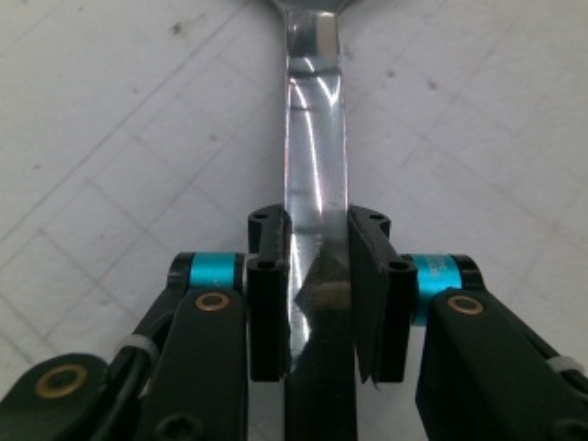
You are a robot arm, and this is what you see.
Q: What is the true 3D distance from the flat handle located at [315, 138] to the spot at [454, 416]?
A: That's roughly 6.9 cm.
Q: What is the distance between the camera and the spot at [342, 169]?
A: Somewhere near 10.1 cm.
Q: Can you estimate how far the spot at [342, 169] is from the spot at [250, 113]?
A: Roughly 4.5 cm.
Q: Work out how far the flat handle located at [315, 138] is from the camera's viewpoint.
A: It's roughly 10.4 cm from the lens.
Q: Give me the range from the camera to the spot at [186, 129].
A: I'd say 12.7 cm.
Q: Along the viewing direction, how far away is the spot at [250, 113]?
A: The spot at [250, 113] sits about 13.0 cm away.
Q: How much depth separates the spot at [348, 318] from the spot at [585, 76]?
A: 5.3 cm more distance.
